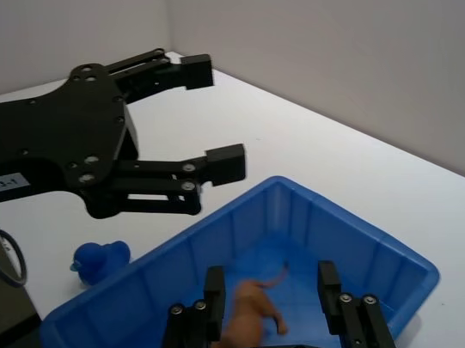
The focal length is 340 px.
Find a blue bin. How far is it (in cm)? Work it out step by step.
Pixel: (101, 338)
Edge pixels: (43, 322), (401, 242)
Size in pixels = sqrt((401 - 43)**2 + (322 - 242)**2) = 367 px
Physical size ~ 27.2 cm
Distance from the camera = focal length * physical size / size in pixels = 340 * 27.2 / 367 = 25.2 cm
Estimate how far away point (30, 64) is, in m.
0.65
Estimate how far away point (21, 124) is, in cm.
15.7
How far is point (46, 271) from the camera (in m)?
0.35
